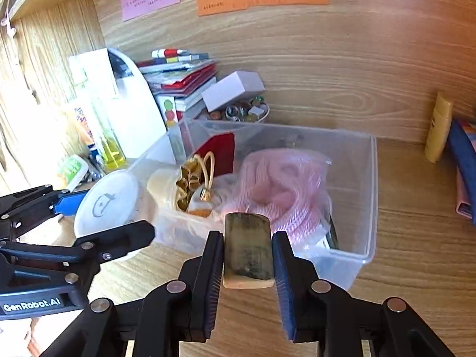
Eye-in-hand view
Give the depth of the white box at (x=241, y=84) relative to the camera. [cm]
Maybe 33 centimetres.
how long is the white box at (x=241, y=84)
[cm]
Best guess, 9 centimetres.
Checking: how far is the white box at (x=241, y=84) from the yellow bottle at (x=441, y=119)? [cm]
My estimate is 29 centimetres.
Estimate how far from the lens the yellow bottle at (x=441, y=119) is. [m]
I'd say 0.25 metres.
